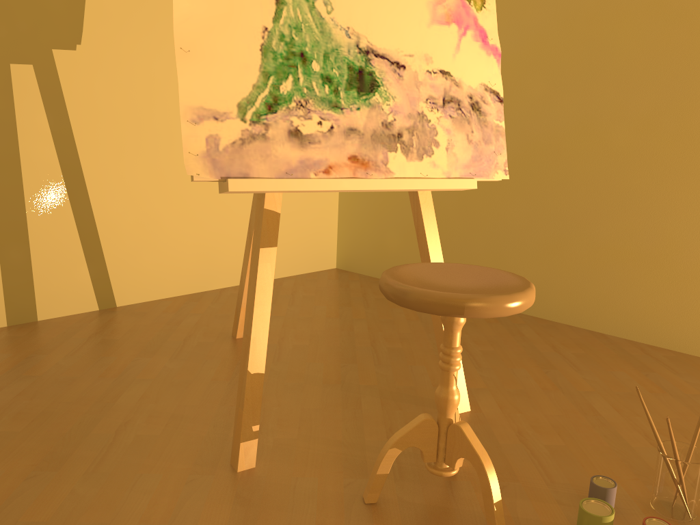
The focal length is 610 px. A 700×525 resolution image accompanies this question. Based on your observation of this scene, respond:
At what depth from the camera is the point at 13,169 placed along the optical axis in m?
2.51

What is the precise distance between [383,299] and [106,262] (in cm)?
141

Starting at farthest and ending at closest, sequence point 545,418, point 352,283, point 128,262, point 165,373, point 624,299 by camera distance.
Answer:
1. point 352,283
2. point 128,262
3. point 624,299
4. point 165,373
5. point 545,418

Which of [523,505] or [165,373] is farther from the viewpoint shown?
[165,373]

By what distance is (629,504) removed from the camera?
148cm

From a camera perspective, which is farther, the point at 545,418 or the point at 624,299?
the point at 624,299

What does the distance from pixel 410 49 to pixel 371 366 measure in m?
1.15

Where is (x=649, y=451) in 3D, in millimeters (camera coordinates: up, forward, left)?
(-544, 1744, -862)

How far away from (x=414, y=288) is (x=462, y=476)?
618 millimetres

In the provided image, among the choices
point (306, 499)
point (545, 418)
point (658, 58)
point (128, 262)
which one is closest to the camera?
point (306, 499)

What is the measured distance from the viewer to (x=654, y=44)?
2.54m

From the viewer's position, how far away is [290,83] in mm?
1561

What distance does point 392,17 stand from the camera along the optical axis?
68.3 inches

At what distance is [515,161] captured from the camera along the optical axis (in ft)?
9.99

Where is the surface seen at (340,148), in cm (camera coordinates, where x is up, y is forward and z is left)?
(31, 163, 2)

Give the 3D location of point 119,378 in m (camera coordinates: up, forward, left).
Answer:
(-0.40, 2.10, 0.80)

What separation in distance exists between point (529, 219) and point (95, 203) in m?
2.08

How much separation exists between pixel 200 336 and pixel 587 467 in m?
1.59

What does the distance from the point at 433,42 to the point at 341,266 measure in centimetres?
230

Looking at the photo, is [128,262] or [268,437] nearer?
[268,437]

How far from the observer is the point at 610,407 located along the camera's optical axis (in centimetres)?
203

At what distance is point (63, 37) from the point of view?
2563mm

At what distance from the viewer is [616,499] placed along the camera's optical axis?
1.50m
